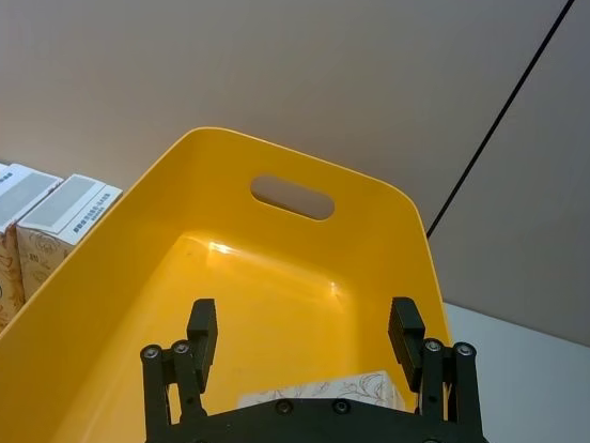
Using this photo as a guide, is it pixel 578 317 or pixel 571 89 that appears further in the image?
pixel 578 317

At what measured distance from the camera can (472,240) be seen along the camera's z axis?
1.364ft

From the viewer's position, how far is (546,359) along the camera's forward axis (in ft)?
1.429

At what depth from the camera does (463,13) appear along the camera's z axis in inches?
12.25

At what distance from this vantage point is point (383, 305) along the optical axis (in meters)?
0.349

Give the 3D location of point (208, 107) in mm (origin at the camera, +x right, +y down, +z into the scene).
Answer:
(-77, -101, 373)

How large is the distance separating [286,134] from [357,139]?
63 mm

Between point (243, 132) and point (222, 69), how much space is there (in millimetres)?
57

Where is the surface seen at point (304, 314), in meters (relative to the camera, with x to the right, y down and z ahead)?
(0.008, 0.085, 0.384)

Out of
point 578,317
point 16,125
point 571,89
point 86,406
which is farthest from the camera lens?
point 578,317

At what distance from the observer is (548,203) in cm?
38.4

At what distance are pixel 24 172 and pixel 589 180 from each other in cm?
43.8

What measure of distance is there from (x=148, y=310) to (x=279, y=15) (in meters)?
0.253

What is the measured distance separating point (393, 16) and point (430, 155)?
0.120 m

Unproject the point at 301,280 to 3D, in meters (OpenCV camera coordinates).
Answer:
(0.007, 0.059, 0.416)

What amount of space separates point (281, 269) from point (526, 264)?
0.798 feet

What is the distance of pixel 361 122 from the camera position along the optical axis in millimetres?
365

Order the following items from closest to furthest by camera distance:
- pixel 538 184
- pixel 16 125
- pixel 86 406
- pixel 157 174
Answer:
pixel 86 406 → pixel 157 174 → pixel 538 184 → pixel 16 125

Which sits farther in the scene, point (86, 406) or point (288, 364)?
point (288, 364)

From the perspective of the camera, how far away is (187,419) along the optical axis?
0.123m

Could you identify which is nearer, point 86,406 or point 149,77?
point 86,406

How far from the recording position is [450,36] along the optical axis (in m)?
0.321

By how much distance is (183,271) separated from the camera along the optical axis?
378 millimetres
